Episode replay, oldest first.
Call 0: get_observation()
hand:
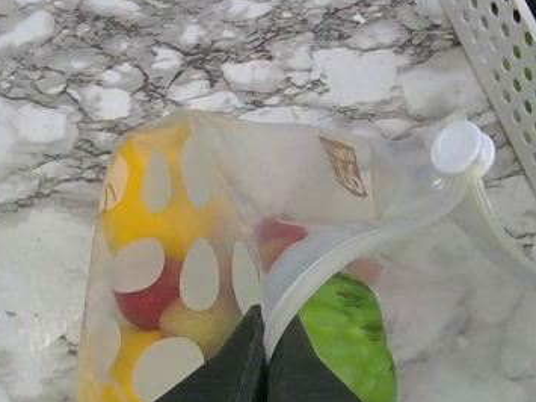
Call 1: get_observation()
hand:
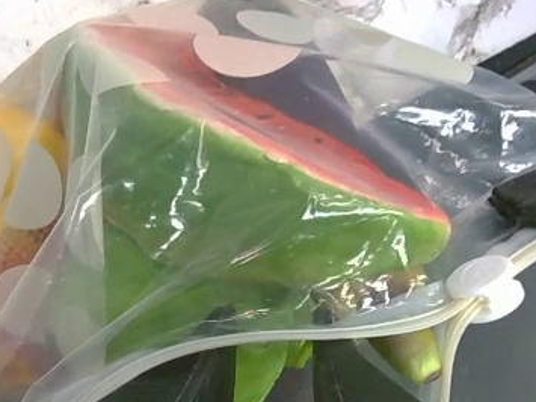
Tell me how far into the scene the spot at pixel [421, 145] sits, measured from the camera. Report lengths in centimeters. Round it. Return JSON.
{"answer_cm": 17}
